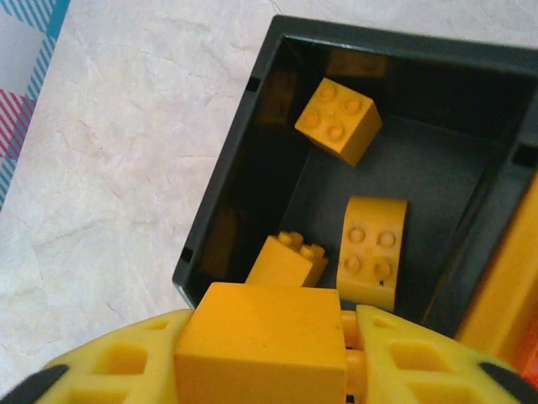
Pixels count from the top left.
- If the hand keeps moving straight where it points, how far until the fingertips are level with the black bin at (220,210)? Reply in plain English.
- Depth-wise, along the approach, the black bin at (220,210) lies in front of the fingers by 7.9cm.
- In 3D, how far are the fingertips from the yellow brick at (251,358)? Reply in plain English.
- The gap from the gripper tips to the yellow brick at (251,358) is around 2.7cm.
- Looking at the image, how far left or right of the fingertips is the black bin at (220,210)? Reply in plain English.
- The lateral offset of the black bin at (220,210) from the gripper fingertips is 2.4cm to the left.
